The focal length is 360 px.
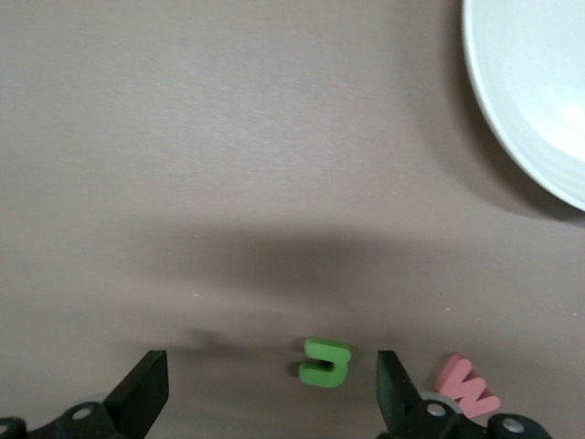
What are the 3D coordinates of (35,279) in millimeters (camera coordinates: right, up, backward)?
(-138, -30, -186)

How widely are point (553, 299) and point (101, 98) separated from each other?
0.868 ft

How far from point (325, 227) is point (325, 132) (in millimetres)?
49

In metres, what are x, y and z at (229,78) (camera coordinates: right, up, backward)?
(-0.033, 0.073, -0.178)

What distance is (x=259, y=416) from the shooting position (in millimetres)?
199

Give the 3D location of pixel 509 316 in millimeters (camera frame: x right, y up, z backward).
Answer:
(120, -52, -197)

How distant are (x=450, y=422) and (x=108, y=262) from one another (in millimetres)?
171

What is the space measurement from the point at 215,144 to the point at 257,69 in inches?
1.70

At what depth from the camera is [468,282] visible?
7.62 inches

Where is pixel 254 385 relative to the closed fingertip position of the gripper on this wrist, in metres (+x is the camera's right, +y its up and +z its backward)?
(-0.012, -0.028, -0.032)

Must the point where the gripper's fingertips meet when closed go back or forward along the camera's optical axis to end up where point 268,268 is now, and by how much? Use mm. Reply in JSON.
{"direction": "forward", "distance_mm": 25}

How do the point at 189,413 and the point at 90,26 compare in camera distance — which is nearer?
the point at 90,26

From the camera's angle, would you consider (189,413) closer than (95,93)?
No

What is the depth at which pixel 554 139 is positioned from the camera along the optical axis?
0.586ft

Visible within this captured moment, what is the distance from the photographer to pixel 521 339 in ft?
0.651

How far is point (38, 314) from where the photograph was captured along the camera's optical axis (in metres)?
0.188

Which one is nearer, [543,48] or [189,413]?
[543,48]

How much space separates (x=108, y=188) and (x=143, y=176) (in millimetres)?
19

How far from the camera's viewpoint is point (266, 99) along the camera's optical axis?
0.179 m

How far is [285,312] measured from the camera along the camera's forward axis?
0.192m

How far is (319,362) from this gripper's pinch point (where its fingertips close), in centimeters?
4.3

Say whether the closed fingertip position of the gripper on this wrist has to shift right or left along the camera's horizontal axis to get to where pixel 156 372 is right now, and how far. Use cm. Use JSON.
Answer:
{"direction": "left", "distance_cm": 4.4}

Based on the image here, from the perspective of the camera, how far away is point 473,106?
183 mm

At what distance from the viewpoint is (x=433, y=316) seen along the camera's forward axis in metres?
0.195

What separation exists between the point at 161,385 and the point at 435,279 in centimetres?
14.5
